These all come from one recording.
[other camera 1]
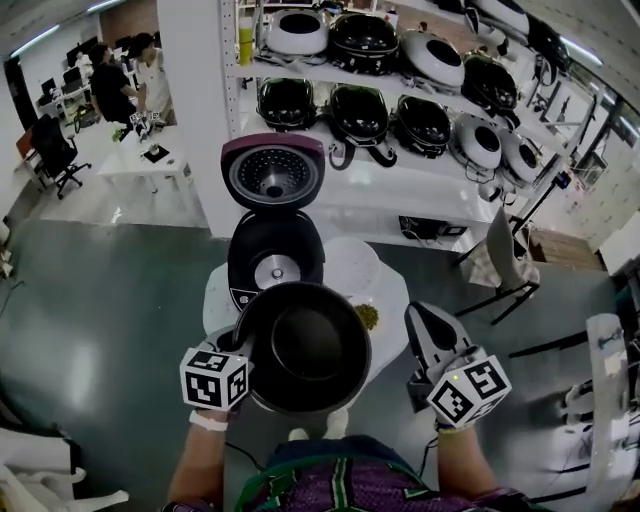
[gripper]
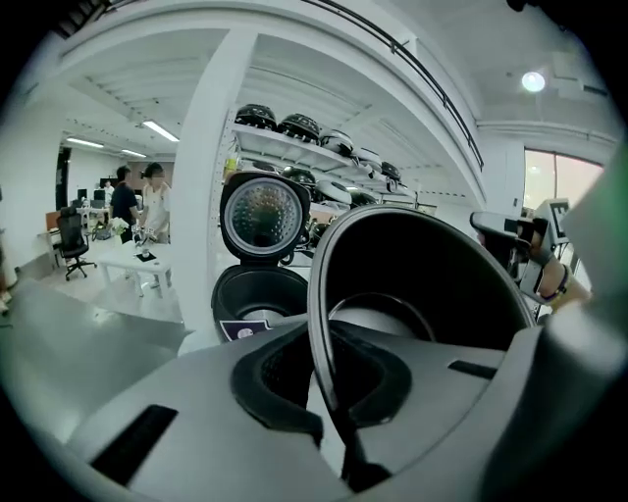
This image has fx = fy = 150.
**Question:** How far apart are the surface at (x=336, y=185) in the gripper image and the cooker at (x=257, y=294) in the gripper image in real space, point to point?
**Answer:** 43.6 inches

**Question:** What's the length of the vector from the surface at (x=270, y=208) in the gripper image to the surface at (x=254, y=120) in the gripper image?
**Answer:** 32.4 inches

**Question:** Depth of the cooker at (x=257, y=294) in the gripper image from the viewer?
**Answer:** 16.9 inches

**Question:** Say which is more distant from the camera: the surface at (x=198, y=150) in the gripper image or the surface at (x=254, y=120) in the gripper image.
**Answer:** the surface at (x=254, y=120) in the gripper image

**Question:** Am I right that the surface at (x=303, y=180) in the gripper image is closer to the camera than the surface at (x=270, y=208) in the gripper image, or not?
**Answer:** no

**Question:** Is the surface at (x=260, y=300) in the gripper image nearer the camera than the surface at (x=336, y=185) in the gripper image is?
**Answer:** yes

